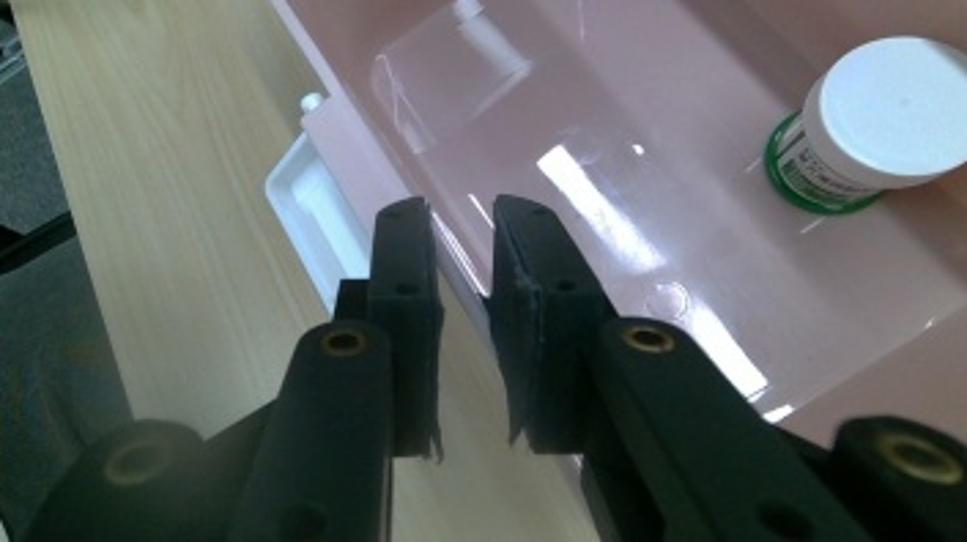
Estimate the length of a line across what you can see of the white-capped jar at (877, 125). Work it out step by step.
Actual size ≈ 4.1 cm
Endpoints: (850, 49), (900, 188)
Size in pixels = √((900 - 850)² + (188 - 49)²) = 148 px
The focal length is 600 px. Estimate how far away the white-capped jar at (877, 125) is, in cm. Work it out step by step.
Depth = focal length · actual size / size in pixels = 600 · 4.1 / 148 = 16.6 cm
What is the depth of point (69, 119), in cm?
30.5
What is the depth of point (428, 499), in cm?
21.8
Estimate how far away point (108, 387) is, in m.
0.334
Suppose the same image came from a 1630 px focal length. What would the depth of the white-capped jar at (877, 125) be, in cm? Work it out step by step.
Depth = focal length · actual size / size in pixels = 1630 · 4.1 / 148 = 45.2 cm
